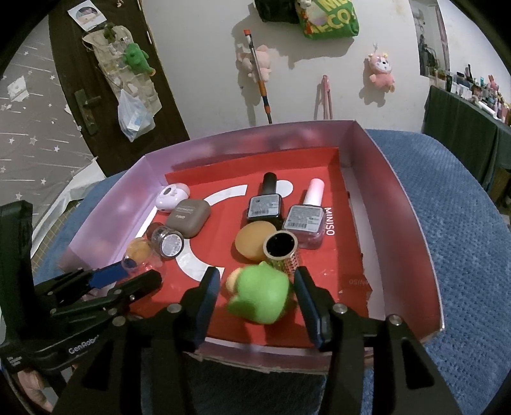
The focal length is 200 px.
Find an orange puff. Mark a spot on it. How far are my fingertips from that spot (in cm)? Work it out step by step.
Where the fingertips would meet: pixel (257, 275), depth ≈ 12.9 cm
Orange puff: pixel (253, 242), depth ≈ 16.3 cm
Ahead = object depth - fingertip depth = 16.3 - 12.9 = 3.4 cm
Right of the fingertips ≈ -0.3 cm
Down from the fingertips ≈ -1.9 cm
Distance = √(ahead² + right² + down²) = √(3.4² + (-0.3)² + (-1.9)²) = 3.9 cm
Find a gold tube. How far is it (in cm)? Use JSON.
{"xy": [281, 249], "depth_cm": 14.4}
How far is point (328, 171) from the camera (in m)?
0.223
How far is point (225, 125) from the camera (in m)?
1.310
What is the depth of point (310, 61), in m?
0.843
